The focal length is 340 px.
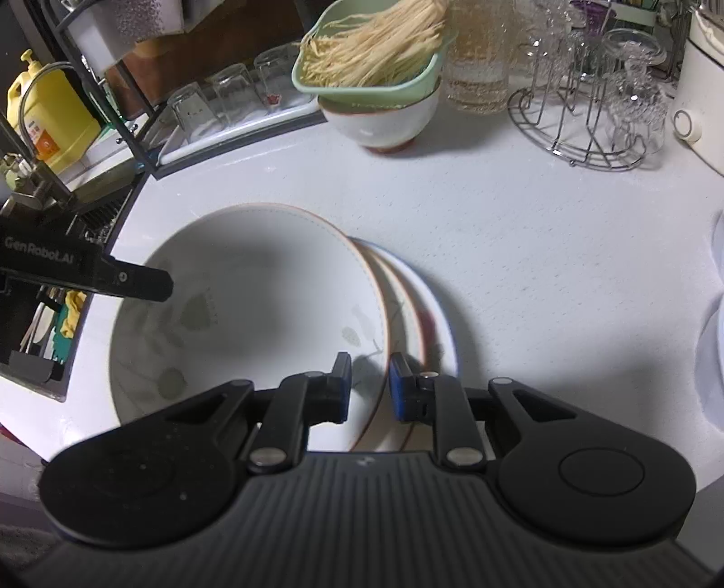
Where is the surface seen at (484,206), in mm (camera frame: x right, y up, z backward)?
(95, 60, -256)

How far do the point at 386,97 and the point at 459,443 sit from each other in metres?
0.24

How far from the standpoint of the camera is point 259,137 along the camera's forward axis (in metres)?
0.38

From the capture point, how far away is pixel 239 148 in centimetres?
38.8

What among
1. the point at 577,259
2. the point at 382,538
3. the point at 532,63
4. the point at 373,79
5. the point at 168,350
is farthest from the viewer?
the point at 532,63

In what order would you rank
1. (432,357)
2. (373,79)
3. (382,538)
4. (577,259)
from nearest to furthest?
1. (382,538)
2. (432,357)
3. (577,259)
4. (373,79)

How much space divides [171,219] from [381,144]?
25.4cm

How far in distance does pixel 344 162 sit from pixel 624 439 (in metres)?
0.32

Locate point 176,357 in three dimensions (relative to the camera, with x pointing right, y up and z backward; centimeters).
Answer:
(-11.8, -4.8, -17.9)

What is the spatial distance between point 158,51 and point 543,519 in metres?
0.57

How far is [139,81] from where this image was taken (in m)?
0.35

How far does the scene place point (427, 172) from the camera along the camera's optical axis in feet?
0.95

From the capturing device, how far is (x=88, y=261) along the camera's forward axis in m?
0.11

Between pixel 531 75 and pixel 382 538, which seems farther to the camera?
pixel 531 75

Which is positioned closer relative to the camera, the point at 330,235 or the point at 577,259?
the point at 330,235

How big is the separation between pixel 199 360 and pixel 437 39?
0.27 m

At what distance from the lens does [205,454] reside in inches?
2.09

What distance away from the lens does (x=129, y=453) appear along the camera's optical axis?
0.156 feet

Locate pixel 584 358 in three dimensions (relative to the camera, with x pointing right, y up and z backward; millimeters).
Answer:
(139, -51, -177)

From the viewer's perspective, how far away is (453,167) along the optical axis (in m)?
0.29

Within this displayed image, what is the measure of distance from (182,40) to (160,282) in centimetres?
39.4

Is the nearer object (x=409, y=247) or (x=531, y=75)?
(x=409, y=247)

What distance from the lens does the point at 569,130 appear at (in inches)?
11.23
